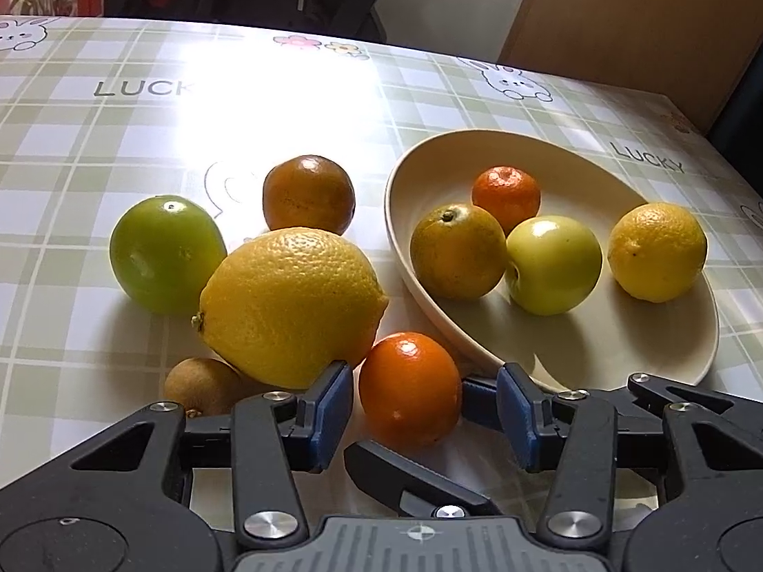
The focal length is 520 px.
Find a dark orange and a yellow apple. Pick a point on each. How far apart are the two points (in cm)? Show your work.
Dark orange: at (309, 194), depth ≈ 21.4 cm
Yellow apple: at (554, 265), depth ≈ 21.8 cm
Difference in the image plane ≈ 10.9 cm
Depth difference = 21.8 - 21.4 = 0.4 cm
Total distance = √(difference in the image plane² + depth difference²) = √(10.9² + 0.4²) = 10.9 cm
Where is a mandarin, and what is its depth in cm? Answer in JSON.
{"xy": [506, 198], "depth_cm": 26.4}
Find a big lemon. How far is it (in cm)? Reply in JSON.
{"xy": [293, 304], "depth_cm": 15.5}
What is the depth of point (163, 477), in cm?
6.8
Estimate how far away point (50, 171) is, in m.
0.218
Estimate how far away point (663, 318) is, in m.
0.267
